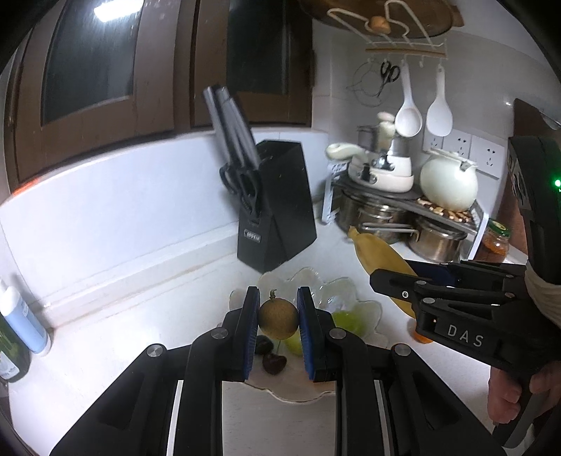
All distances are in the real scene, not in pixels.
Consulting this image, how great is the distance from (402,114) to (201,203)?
50.0 cm

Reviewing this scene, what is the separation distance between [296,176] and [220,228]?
0.189 metres

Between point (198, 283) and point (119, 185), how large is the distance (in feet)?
0.745

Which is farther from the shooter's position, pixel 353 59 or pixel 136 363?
pixel 353 59

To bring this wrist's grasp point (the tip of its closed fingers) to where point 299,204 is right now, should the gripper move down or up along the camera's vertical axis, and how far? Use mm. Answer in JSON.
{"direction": "up", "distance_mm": 97}

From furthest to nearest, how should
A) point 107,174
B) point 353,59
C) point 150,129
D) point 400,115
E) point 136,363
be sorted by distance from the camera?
point 353,59, point 400,115, point 150,129, point 107,174, point 136,363

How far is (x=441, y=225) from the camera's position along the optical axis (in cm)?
38.3

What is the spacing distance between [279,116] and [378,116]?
0.251 metres

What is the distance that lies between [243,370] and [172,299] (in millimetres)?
331

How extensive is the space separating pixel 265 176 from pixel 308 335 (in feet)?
0.872

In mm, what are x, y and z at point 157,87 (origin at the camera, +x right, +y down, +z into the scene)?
(-198, -248, 249)

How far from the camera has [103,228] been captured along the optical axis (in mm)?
268

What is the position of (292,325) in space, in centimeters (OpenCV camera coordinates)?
(0.7, 4.5, 10.6)

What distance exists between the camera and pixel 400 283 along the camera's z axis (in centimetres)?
12.9

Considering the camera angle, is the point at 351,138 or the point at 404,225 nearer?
the point at 404,225

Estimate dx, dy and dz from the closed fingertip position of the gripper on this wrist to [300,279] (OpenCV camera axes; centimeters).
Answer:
(3.3, 2.6, 18.3)

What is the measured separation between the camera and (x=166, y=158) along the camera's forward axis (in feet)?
0.989

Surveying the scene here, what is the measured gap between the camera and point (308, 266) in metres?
0.430

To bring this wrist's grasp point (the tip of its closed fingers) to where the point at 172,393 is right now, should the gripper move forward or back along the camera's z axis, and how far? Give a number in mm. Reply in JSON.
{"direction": "back", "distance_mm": 77}

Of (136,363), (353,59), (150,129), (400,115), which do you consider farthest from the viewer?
(353,59)

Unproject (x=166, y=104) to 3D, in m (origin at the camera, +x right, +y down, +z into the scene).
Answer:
(-0.185, -0.223, 0.272)

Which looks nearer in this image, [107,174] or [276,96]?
[107,174]

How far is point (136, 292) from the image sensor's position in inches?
13.08

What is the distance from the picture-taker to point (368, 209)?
47.1cm

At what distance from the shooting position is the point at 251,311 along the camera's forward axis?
0.303ft

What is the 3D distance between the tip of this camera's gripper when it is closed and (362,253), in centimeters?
8.7

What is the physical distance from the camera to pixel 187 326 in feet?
0.947
